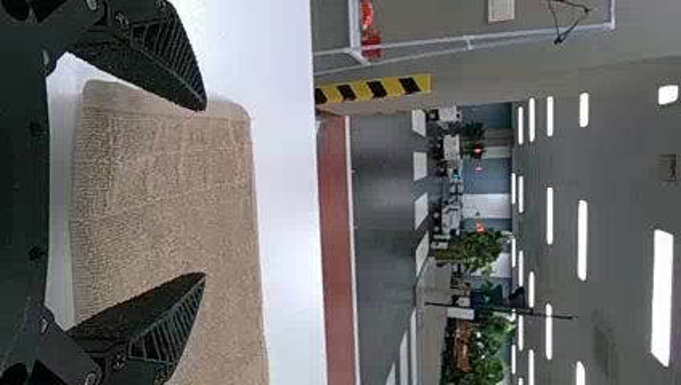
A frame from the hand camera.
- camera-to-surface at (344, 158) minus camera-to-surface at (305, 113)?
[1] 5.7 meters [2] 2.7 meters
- [2]
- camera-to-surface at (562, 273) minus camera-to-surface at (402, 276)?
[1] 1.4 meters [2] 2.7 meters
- [1]
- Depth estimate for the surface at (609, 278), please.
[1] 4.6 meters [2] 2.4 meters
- [1]
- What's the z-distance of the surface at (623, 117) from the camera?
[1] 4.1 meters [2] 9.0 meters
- [1]
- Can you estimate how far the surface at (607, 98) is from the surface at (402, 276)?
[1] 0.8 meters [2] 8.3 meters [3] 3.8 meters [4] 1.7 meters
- [3]
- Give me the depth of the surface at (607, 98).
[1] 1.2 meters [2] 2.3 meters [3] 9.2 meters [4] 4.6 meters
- [4]
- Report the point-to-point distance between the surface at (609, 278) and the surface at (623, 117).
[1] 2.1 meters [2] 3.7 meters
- [1]
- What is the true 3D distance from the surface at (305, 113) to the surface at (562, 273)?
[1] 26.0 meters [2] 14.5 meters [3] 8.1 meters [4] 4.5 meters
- [3]
